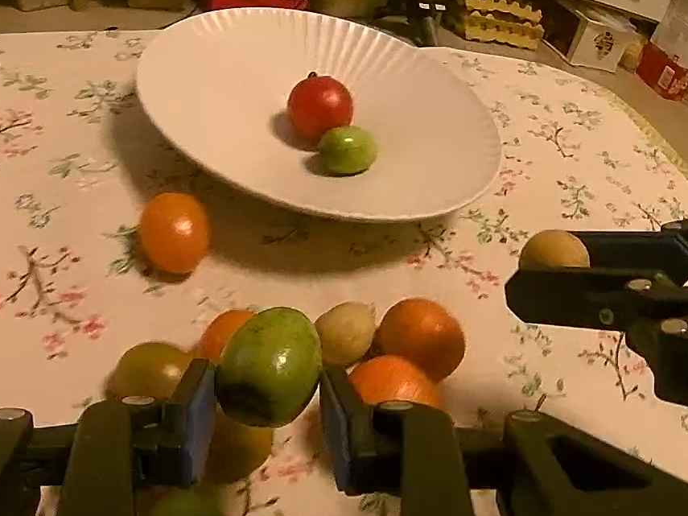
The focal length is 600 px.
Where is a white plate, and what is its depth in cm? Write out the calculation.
Location: (203, 65)
Endpoints: (139, 59), (497, 171)
Apparent span = sqrt((497 - 139)^2 + (171 - 59)^2) = 375 px
Actual span: about 20.5 cm
Depth = focal length * actual span / apparent span = 600 * 20.5 / 375 = 32.8 cm
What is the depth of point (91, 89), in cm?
35.6
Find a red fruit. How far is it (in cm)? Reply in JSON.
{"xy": [321, 107], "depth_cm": 33.4}
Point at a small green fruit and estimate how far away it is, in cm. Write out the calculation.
Location: (347, 150)
Endpoints: (316, 151), (377, 151)
Apparent span = 377 - 316 = 61 px
Actual span: about 3.4 cm
Depth = focal length * actual span / apparent span = 600 * 3.4 / 61 = 33.4 cm
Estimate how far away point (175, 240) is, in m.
0.255
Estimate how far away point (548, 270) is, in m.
0.164
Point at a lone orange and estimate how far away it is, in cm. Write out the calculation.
Location: (172, 231)
Endpoints: (173, 191), (173, 278)
Apparent span = 278 - 191 = 87 px
Actual span: about 3.8 cm
Depth = focal length * actual span / apparent span = 600 * 3.8 / 87 = 26.2 cm
